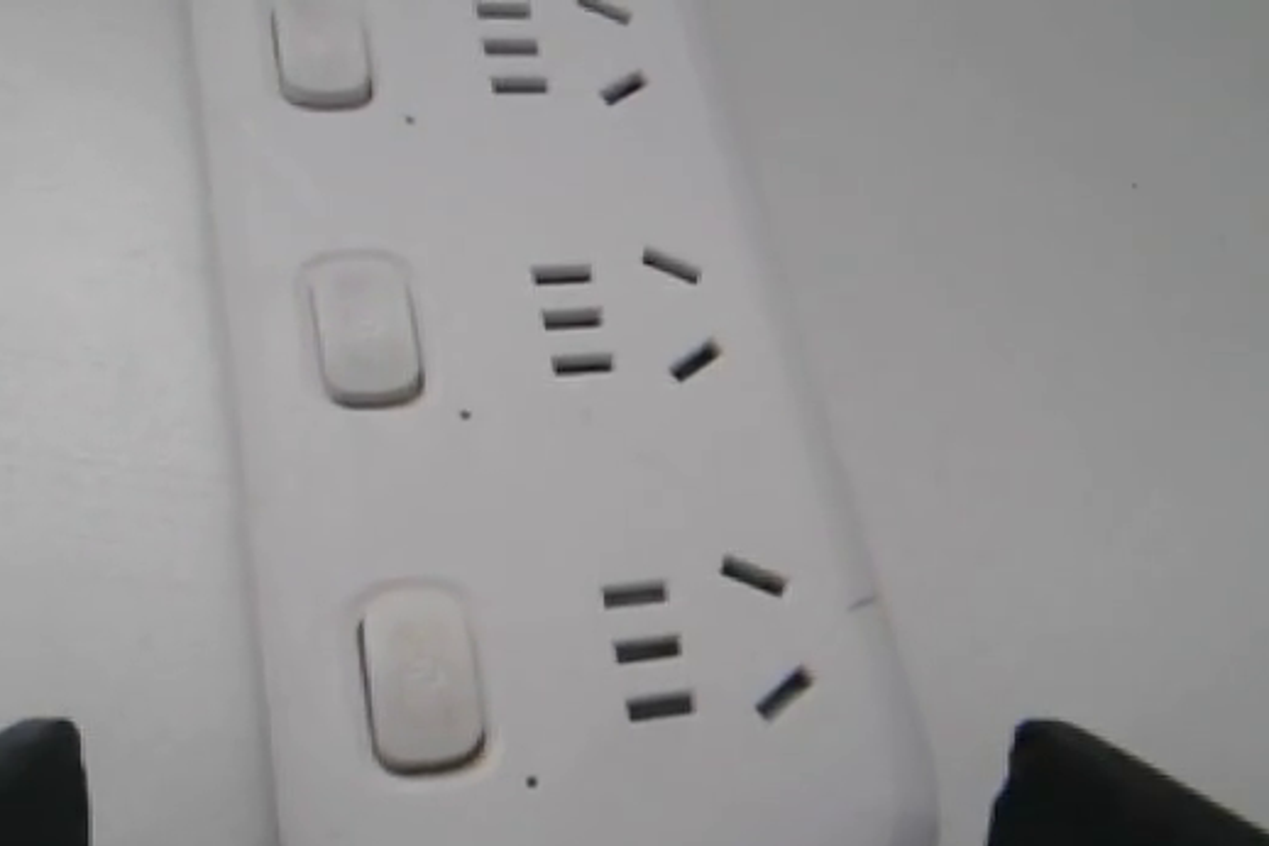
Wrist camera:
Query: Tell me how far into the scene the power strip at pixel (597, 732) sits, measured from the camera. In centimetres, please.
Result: That's 12.0 cm.
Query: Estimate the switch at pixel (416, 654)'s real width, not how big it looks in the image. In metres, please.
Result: Something like 0.011 m.
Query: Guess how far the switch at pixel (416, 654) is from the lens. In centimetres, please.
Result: Maybe 11.9 cm.
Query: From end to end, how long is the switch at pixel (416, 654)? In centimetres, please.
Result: close to 1.8 cm
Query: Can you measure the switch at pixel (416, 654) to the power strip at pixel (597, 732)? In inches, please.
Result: Somewhere around 0.8 in.
